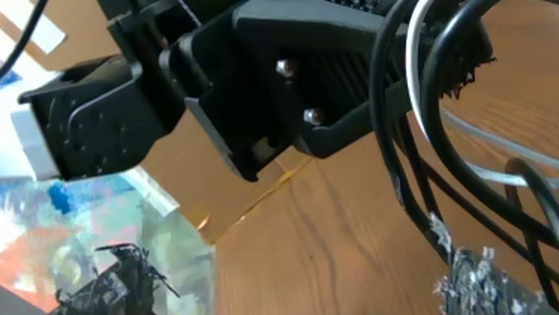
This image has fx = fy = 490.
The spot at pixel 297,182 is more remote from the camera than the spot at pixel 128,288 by 83.3 cm.
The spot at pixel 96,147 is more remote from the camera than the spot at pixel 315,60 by 10.2 cm.
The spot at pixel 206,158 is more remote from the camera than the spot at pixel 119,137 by 69.1 cm.
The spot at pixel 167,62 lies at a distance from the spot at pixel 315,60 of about 5.6 cm.
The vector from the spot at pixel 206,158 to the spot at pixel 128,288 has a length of 86.8 cm.
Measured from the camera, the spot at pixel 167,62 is 17.8 cm away.
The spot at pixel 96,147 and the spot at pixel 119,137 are 1.5 cm apart.
